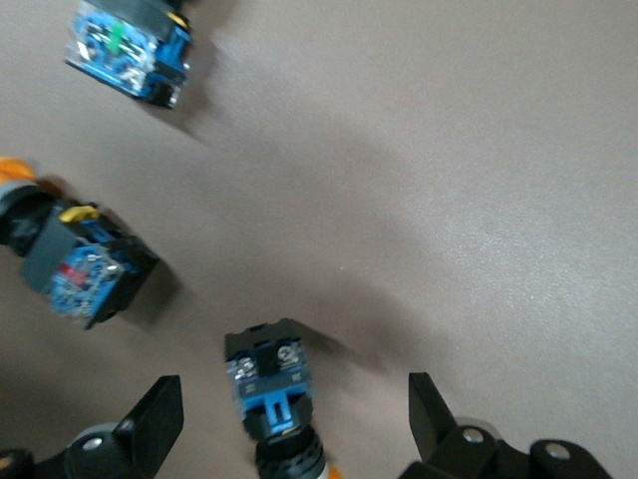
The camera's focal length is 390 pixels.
- I want to know how far the point at 500,306 is from the camera. Answer in inches. No need to be exact.
= 6
- The point at 56,399 vs the point at 249,43: is the first one nearer the camera?
= Nope.
- Give me the direct distance from the point at 500,306 to the black-bodied button @ 270,384. Answer in inches. No need to be exact.
= 4
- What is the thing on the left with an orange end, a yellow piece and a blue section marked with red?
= It looks like a push-button switch with a black body, lying on its side.
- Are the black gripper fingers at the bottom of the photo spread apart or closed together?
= Spread apart
- camera to the point at 529,164 distance pls
Answer in inches. No need to be exact.
= 6
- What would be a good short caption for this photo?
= Push-button switches on a grey surface
